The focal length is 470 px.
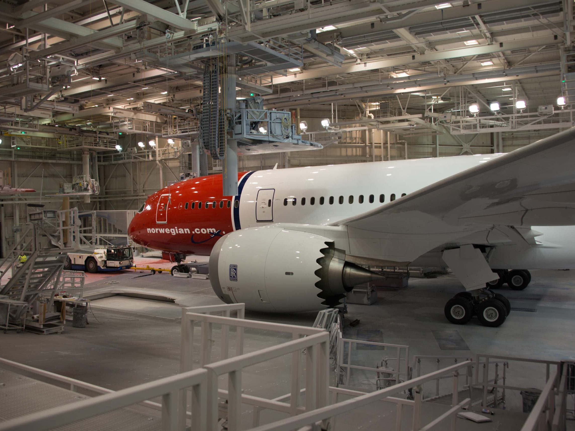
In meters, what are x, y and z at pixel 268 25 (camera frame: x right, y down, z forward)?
(-0.40, -4.10, 10.10)

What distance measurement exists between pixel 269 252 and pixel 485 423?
5593 millimetres

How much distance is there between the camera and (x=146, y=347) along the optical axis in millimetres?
8561

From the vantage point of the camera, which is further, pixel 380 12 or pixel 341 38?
pixel 341 38

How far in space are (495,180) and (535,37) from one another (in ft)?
34.2

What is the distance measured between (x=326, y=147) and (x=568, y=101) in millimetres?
14475

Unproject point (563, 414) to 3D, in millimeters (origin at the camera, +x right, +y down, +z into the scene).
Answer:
(2601, 1876, 4431)

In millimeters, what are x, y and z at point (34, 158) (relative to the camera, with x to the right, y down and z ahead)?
(-17523, -3939, 32501)

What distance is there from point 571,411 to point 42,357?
7809 millimetres

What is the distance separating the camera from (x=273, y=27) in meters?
10.1

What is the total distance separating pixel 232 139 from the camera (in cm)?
1225

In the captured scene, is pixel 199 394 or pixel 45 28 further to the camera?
pixel 45 28

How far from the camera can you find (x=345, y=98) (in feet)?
64.3

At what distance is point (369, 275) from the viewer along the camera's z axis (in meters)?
9.38

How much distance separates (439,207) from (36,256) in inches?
334

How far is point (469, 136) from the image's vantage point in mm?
28304

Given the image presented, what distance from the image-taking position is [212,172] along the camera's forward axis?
2986cm

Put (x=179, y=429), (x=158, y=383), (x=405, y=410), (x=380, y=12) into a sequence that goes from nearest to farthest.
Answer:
1. (x=158, y=383)
2. (x=179, y=429)
3. (x=405, y=410)
4. (x=380, y=12)

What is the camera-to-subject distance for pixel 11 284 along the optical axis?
10.6 meters

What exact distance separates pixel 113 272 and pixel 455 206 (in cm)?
1721

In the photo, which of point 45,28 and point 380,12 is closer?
point 380,12

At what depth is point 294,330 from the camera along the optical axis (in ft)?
11.1

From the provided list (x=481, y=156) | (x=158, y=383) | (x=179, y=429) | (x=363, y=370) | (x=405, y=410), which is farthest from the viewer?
(x=481, y=156)
